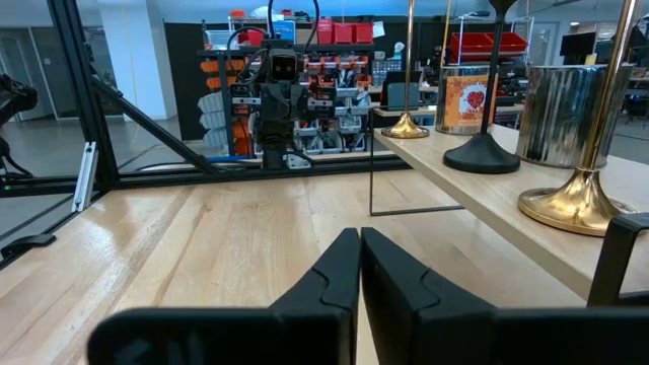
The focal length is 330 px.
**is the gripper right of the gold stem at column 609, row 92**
no

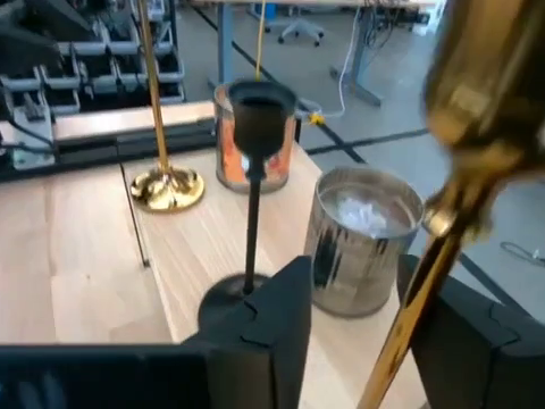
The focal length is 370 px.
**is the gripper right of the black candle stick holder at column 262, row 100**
yes

